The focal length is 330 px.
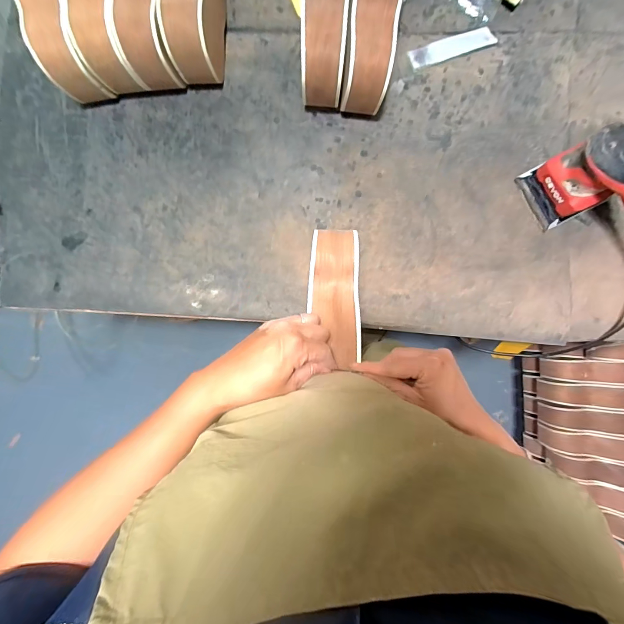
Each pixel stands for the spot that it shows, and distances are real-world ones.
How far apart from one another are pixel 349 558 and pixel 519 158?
2.195 ft

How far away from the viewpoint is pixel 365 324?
574 mm

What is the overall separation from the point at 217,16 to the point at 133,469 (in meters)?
0.682

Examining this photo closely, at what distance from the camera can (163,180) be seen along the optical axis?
1.912ft

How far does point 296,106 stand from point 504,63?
1.239ft

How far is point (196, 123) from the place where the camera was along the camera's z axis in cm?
59.1

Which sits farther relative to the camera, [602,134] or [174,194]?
[174,194]

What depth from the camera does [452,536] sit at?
6.02 inches

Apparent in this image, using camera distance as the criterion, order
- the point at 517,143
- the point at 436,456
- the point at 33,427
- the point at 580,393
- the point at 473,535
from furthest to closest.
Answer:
1. the point at 33,427
2. the point at 580,393
3. the point at 517,143
4. the point at 436,456
5. the point at 473,535

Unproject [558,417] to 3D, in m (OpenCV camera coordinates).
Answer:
(0.743, 0.319, 0.994)

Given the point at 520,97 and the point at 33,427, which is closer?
the point at 520,97

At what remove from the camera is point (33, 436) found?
5.157ft

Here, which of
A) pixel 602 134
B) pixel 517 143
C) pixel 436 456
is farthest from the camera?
pixel 517 143

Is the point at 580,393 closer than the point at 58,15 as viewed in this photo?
No

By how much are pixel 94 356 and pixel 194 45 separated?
52.21 inches

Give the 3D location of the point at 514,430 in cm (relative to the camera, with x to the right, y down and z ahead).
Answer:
(83.8, 49.2, 136.5)

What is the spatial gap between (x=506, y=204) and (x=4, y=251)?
888 millimetres

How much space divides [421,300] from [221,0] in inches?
24.45

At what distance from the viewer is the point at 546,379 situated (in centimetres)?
103.1

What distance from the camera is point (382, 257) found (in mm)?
573

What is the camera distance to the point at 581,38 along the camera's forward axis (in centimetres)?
58.5

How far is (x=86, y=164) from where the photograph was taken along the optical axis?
58.6 cm

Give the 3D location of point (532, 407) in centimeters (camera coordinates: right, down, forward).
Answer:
(73.3, 31.8, 109.4)
